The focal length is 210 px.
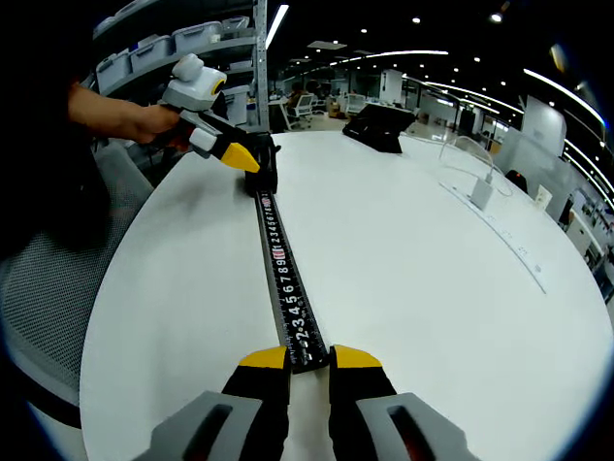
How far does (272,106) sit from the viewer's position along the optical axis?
11.200 ft

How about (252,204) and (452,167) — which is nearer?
(252,204)

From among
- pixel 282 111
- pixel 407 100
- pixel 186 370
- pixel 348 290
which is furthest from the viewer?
pixel 407 100

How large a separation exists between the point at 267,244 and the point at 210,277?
0.063 metres

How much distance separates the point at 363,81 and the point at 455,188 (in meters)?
6.228

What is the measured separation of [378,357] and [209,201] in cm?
29.1

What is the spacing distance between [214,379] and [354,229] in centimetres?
19.8

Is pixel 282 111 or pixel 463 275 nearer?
pixel 463 275

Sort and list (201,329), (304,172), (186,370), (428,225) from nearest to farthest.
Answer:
(186,370), (201,329), (428,225), (304,172)

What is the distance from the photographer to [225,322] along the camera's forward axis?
0.455ft

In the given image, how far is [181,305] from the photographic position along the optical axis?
0.147 metres

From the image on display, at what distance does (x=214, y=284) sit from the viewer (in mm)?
166

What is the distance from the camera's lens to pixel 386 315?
0.470 feet

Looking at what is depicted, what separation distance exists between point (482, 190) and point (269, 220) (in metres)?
0.376

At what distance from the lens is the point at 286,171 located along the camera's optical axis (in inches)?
14.00

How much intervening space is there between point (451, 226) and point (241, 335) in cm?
28.2

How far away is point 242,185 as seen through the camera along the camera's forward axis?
0.318 meters

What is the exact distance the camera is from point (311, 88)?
4758mm

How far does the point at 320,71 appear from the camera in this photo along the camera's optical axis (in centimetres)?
465.4

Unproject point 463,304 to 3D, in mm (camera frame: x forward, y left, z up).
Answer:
(144, -148, -67)

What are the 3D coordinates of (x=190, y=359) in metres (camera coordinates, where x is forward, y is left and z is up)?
(0.111, 0.087, -0.093)

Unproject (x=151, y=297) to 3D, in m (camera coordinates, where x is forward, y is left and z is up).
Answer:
(0.149, 0.151, -0.061)

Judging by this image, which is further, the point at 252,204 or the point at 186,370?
the point at 252,204
